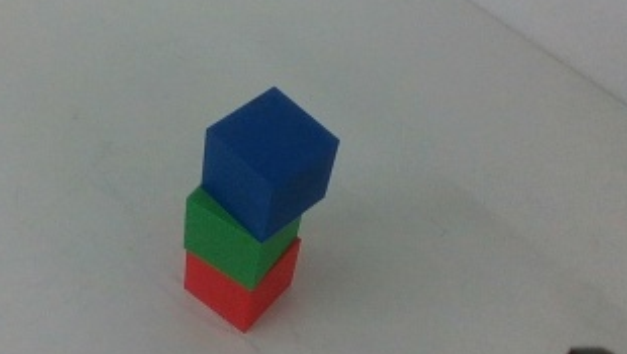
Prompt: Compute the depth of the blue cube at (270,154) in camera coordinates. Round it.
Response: 46 centimeters.

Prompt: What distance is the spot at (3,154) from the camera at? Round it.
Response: 61 centimeters.

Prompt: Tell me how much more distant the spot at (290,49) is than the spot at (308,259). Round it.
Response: 11 centimeters.

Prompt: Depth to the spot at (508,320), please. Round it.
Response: 60 centimeters.

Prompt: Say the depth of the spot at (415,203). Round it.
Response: 64 centimeters.

